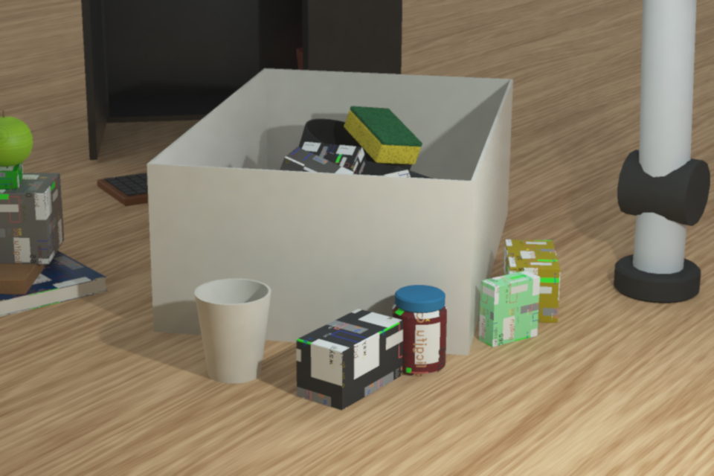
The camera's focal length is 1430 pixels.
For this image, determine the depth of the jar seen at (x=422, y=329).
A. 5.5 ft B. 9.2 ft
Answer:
A
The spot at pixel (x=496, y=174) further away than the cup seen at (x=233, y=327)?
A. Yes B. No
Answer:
A
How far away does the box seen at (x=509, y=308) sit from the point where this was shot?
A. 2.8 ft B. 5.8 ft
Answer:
B
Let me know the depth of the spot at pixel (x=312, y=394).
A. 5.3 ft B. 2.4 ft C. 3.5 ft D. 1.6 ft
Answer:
A
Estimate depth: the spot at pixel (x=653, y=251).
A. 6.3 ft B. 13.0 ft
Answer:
A
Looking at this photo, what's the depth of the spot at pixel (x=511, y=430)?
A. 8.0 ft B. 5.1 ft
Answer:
B
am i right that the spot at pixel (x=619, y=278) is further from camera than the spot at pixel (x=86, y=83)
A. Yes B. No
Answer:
B
